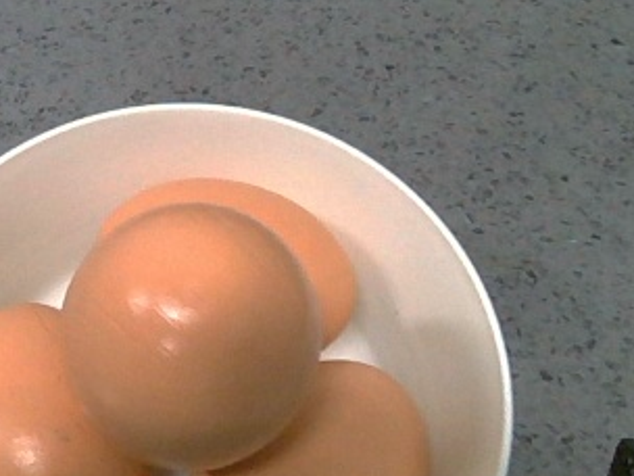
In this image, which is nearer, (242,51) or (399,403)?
(399,403)

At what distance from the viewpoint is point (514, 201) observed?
23.6cm

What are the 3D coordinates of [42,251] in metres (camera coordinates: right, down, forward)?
(-0.060, 0.003, 0.177)

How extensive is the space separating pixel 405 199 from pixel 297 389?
5.7 centimetres

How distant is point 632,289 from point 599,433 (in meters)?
0.042

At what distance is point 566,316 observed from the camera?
0.219 metres

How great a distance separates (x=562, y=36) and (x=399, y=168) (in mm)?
76

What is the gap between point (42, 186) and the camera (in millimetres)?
172

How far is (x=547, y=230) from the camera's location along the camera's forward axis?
9.14 inches

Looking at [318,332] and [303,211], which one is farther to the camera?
[303,211]

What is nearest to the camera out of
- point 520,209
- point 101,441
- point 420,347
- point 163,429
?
point 163,429

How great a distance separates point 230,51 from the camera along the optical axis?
25.1cm

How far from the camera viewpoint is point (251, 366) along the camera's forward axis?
0.121 metres

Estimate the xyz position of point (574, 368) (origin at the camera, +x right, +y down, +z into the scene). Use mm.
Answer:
(61, 32, 211)

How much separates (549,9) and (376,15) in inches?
2.18

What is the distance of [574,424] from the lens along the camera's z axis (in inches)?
8.02

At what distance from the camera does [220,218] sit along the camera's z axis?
12.4 centimetres

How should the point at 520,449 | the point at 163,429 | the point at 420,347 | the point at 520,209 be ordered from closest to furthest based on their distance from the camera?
the point at 163,429, the point at 420,347, the point at 520,449, the point at 520,209

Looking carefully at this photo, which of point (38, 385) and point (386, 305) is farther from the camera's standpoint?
point (386, 305)

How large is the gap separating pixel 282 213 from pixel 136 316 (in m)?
0.064

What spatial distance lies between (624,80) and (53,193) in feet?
0.579

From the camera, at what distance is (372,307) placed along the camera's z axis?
181mm

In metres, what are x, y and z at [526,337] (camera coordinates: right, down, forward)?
(0.051, 0.025, 0.214)
